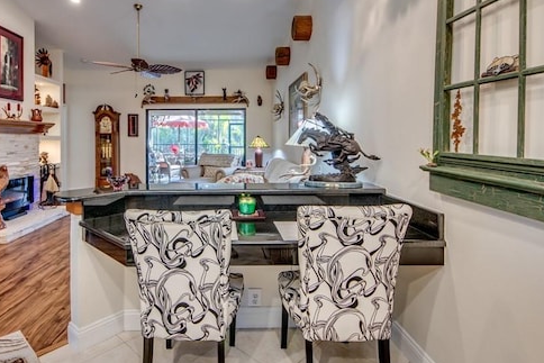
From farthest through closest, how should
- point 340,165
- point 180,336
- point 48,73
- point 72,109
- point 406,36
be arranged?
point 72,109 > point 48,73 > point 340,165 > point 406,36 > point 180,336

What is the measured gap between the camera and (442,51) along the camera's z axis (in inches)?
62.8

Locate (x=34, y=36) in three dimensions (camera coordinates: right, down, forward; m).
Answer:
(-3.75, -2.29, 4.83)

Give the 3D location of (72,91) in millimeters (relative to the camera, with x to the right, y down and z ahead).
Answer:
(-4787, -2154, 7490)

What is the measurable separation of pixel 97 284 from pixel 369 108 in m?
2.21

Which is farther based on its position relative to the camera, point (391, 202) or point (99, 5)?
point (99, 5)

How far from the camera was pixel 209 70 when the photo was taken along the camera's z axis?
7.66 m

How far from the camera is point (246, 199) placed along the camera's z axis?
200 centimetres

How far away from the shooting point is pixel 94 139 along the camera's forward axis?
24.8 ft

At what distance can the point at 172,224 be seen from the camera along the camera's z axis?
134 cm

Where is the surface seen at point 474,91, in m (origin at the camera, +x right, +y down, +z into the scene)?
(0.82, -0.37, 1.44)

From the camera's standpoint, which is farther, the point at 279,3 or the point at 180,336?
the point at 279,3

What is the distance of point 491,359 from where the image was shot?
4.73 ft

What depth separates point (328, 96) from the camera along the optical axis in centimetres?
355

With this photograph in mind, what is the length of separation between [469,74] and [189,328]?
1.64 metres

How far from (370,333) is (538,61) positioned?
121 cm

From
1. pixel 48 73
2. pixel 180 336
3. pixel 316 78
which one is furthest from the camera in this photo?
pixel 48 73

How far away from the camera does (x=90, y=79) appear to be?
748 cm

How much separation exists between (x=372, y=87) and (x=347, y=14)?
889mm

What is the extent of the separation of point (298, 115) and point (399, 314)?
3299 millimetres

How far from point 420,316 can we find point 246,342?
1.02 meters

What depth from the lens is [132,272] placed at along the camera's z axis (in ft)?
7.04

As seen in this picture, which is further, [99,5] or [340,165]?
[99,5]
